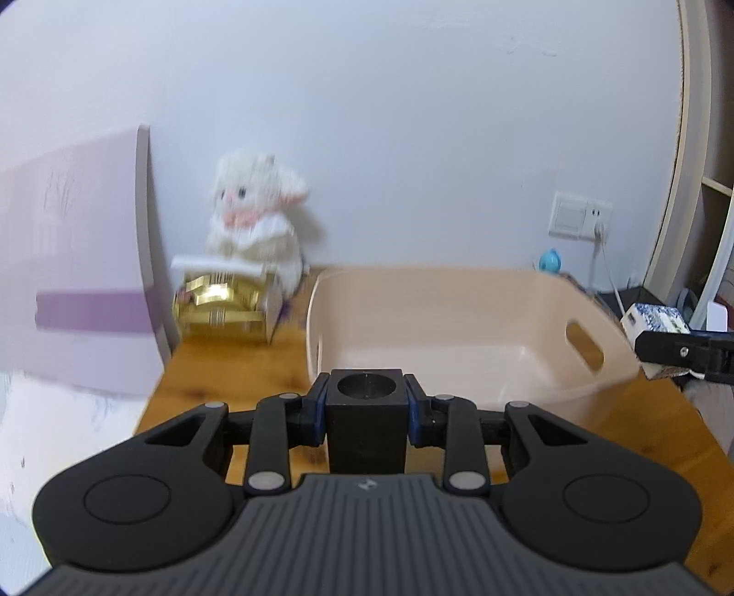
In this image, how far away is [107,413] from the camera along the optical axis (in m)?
0.561

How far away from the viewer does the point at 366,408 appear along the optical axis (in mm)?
111

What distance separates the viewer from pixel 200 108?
47.5 centimetres

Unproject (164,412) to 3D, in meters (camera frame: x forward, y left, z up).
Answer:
(0.317, 0.227, -0.126)

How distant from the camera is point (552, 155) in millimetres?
557

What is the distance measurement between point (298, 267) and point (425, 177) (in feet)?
0.894

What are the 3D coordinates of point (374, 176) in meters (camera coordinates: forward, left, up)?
(0.569, -0.012, 0.215)

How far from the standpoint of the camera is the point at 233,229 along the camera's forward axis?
1.557ft

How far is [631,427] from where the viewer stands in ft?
1.009

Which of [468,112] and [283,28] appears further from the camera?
[468,112]

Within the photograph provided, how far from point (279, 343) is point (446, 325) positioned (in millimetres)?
217

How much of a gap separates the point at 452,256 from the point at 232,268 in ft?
1.392

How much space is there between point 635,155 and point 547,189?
0.918ft

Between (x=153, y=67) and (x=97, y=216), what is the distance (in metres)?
0.294

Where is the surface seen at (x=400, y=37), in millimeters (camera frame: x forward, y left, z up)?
(443, -55, 435)

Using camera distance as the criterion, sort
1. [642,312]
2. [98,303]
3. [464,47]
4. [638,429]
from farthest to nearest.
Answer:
[98,303] > [464,47] > [638,429] > [642,312]

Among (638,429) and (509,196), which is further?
(509,196)

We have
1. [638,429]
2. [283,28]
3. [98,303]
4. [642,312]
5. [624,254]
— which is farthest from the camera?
[624,254]

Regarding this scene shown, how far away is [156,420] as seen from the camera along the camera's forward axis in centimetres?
30.7

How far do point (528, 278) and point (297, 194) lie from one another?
0.345m

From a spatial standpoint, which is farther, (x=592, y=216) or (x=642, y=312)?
(x=592, y=216)

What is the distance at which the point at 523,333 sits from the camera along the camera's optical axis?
42.0 cm

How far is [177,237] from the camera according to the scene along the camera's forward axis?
0.591 meters
